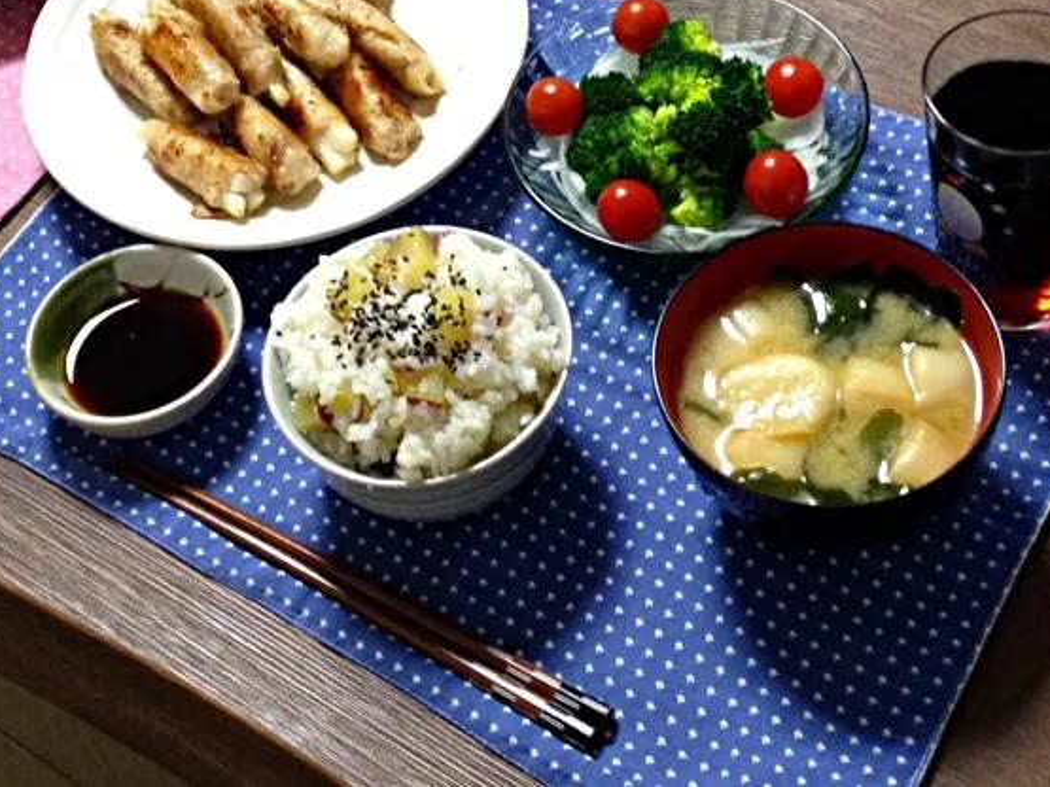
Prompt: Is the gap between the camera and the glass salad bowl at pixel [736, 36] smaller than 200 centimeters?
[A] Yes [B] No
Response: A

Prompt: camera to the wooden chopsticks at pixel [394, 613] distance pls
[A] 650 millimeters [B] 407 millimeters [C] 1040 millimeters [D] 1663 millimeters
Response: C

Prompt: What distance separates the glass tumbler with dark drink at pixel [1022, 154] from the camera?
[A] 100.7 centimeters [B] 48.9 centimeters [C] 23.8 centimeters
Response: A

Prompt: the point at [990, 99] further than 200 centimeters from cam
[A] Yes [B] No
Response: B

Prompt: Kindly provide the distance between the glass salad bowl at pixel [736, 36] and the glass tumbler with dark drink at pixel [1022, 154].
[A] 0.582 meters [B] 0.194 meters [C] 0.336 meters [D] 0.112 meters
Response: B

